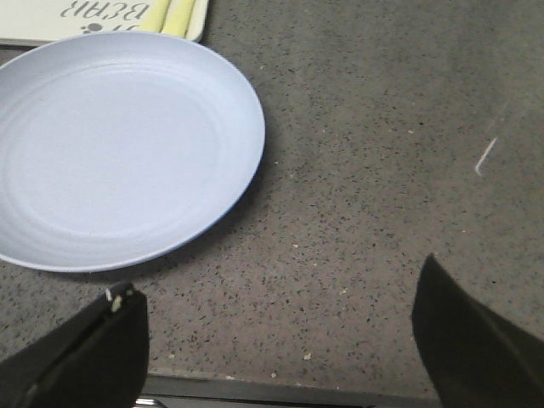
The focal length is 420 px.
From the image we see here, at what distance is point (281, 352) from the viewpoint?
251 millimetres

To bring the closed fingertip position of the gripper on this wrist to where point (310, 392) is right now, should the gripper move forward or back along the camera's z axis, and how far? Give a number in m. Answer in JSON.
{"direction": "forward", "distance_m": 0.126}

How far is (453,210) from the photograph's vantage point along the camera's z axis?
1.029 ft

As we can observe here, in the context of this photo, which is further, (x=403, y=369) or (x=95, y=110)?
(x=95, y=110)

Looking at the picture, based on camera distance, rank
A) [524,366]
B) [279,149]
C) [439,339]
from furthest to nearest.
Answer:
[279,149]
[439,339]
[524,366]

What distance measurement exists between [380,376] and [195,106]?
245 mm

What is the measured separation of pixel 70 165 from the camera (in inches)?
12.65

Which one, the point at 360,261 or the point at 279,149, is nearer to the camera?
the point at 360,261

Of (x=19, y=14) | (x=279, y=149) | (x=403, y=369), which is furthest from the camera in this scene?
(x=19, y=14)

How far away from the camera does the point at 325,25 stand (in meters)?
0.44

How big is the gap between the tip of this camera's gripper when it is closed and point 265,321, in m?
0.15

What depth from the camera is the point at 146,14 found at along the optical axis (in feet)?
1.40

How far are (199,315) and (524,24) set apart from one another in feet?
1.49

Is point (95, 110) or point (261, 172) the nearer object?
point (261, 172)

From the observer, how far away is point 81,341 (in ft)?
0.27

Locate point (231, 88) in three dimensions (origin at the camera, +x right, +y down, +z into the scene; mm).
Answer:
(-31, -87, 345)

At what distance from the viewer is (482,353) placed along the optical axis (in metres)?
0.08

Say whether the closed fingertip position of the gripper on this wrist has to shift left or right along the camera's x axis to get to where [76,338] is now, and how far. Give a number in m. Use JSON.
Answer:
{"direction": "left", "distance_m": 0.041}

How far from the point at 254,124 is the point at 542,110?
264mm

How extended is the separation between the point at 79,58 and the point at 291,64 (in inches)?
7.39

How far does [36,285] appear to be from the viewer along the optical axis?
0.27 m

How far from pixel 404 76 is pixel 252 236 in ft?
0.73

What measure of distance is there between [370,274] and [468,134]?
0.17 meters

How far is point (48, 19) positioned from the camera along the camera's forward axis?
41.3 cm

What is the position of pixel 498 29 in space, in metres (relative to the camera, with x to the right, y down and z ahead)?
(0.243, -0.174, 0.447)

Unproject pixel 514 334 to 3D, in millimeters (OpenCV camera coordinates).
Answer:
(47, 27, 81)

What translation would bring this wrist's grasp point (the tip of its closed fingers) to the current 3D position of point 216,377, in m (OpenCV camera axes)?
(-0.033, 0.073, 0.125)
